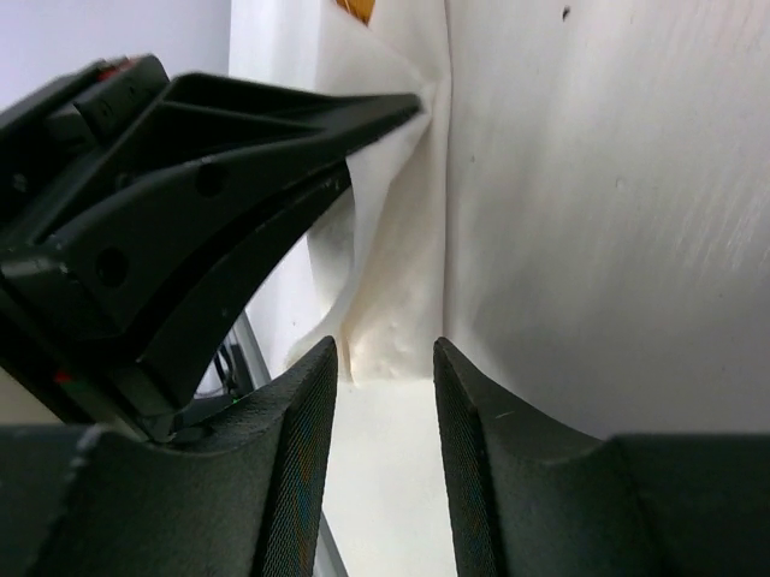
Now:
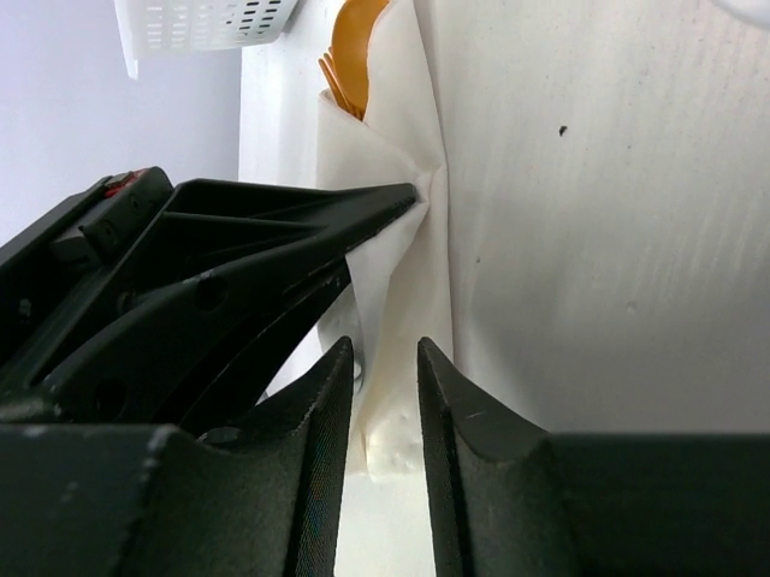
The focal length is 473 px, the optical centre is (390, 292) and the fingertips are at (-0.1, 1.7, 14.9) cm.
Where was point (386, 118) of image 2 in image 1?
[393, 25]
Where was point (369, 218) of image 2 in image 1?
[371, 123]
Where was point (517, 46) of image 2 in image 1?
out of view
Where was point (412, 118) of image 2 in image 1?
[420, 26]
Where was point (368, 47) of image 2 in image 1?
out of view
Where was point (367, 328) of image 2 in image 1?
[362, 231]
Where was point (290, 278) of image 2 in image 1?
[290, 175]
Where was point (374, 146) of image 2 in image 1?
[379, 53]
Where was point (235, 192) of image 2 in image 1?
[233, 89]
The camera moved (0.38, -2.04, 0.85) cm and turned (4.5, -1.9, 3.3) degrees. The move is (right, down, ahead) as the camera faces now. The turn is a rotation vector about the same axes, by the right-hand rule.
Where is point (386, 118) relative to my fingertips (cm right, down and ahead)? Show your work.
Match in image 1: (393, 25)
Lens distortion: small
With the camera's turn undone = (393, 25) rotated by (-4.5, 1.9, -3.3) degrees = (395, 72)
Shift in y = 72 - 118 = -46 px
Pixels from centre = 72 - 292 = -220 px
Depth = (focal length · move down - pixels from centre · move ahead) / shift = (473 · (-2.04) - (-220) · 0.85) / (-46) = (-964.92 - (-187)) / (-46) = -777.92 / (-46) = 16.9 cm
Right of the camera = (x - centre x) · depth / focal length = (386 - 390) · 16.9 / 473 = -0.1 cm
Down from the camera = (y - centre y) · depth / focal length = (118 - 292) · 16.9 / 473 = -6.2 cm
From the fingertips = (right, down, depth) - fingertips = (-0.1, -6.2, 16.9) - (-0.1, 1.7, 14.9) = (0.0, -7.9, 2.0) cm
Is that point where the fingertips would close? no
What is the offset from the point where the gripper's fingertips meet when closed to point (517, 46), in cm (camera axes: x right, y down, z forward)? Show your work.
Match in image 1: out of view, so can't triangulate
Depth ≈ 13.0 cm
Right of the camera = (x - centre x) · depth / focal length = (517 - 390) · 13.0 / 473 = 3.5 cm
Down from the camera = (y - centre y) · depth / focal length = (46 - 292) · 13.0 / 473 = -6.8 cm
From the fingertips = (right, down, depth) - fingertips = (3.5, -6.8, 13.0) - (-0.1, 1.7, 14.9) = (3.6, -8.5, -1.9) cm
Is that point where the fingertips would close? no
